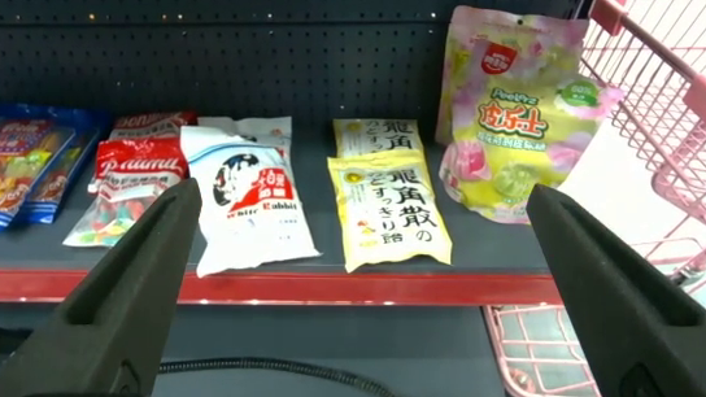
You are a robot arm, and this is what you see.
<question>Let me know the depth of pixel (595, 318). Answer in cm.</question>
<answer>~10.2 centimetres</answer>
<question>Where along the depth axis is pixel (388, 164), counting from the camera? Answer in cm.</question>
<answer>~57.0 centimetres</answer>
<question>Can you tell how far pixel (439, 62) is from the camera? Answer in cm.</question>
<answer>~59.1 centimetres</answer>
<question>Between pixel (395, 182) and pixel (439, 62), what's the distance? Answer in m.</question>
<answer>~0.183 metres</answer>
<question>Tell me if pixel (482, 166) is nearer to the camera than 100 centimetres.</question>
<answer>Yes</answer>
